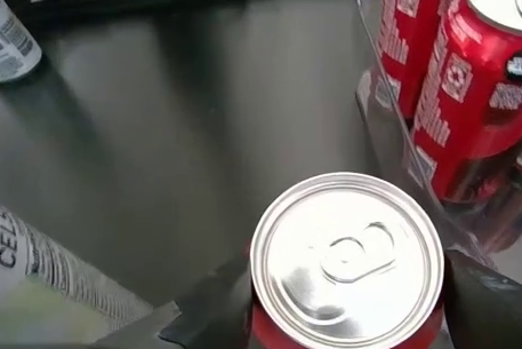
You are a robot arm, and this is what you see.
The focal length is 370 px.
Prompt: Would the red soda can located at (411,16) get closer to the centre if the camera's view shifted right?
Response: Yes.

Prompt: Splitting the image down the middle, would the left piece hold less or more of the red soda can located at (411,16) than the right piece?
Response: Less.

